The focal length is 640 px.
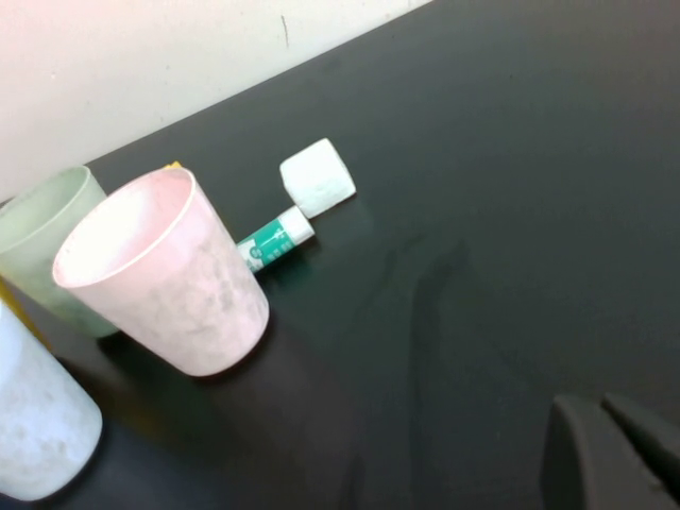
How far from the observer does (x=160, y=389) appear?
0.30 meters

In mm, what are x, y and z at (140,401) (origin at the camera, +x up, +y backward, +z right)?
(-65, -304, -90)

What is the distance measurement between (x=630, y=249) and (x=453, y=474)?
0.10 metres

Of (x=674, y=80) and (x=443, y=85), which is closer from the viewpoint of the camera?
(x=674, y=80)

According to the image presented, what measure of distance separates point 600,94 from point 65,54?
0.47 metres

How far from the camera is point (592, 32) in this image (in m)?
0.34

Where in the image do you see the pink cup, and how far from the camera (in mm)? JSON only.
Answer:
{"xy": [170, 277], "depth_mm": 248}

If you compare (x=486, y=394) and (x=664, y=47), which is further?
(x=664, y=47)

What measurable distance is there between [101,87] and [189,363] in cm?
40.0

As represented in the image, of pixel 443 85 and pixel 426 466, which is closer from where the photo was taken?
pixel 426 466

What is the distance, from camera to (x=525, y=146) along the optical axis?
30.1 cm

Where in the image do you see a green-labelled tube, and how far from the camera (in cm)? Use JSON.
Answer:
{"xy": [273, 240], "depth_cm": 32.5}

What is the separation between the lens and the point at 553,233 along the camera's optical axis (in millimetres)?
256

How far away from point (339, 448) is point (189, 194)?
0.11 metres

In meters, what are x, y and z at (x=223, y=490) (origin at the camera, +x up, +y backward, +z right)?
(-0.086, -0.244, -0.041)

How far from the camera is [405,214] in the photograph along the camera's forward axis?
12.11 inches

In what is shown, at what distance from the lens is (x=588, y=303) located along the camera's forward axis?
22.6 cm

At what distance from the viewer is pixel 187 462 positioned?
0.861ft

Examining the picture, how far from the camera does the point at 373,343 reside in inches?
10.22
